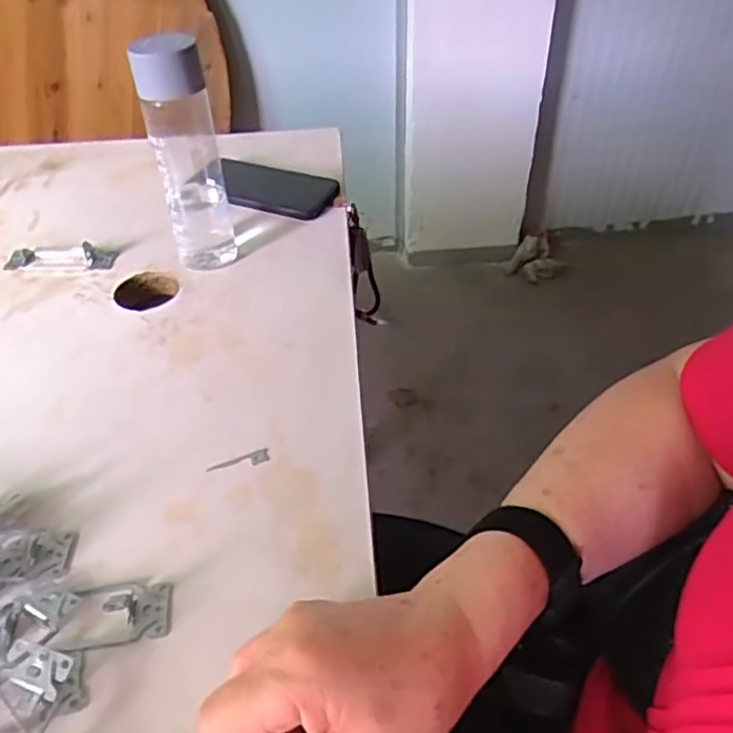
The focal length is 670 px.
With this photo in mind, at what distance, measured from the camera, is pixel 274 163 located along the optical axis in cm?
76.4

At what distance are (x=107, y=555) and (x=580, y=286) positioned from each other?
4.966 ft

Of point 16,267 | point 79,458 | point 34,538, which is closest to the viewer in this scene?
point 34,538

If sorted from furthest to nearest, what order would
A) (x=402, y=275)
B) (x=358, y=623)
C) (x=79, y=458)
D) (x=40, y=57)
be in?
(x=402, y=275), (x=40, y=57), (x=79, y=458), (x=358, y=623)

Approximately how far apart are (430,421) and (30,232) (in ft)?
3.149

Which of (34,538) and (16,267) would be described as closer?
(34,538)

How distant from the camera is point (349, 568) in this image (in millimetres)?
403

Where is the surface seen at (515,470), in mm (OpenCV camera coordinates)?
(290, 204, 1299)

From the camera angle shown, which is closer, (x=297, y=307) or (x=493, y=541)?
(x=493, y=541)

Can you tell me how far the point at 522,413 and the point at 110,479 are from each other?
3.800 feet

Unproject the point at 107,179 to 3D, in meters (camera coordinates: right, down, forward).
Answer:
(-0.301, -0.218, 0.775)

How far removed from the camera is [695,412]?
365 millimetres

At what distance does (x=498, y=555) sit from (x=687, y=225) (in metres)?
1.730

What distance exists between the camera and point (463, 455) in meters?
1.319

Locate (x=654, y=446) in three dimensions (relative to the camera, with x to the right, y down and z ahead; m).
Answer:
(0.160, 0.045, 0.370)

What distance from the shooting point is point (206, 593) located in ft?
1.306

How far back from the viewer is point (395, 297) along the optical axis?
1.698 meters

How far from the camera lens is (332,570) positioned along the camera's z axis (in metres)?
0.403

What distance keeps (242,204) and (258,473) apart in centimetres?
36.0

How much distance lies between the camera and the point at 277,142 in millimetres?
777

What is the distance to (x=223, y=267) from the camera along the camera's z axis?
2.109ft

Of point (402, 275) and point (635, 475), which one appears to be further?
point (402, 275)

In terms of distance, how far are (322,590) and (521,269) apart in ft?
4.760
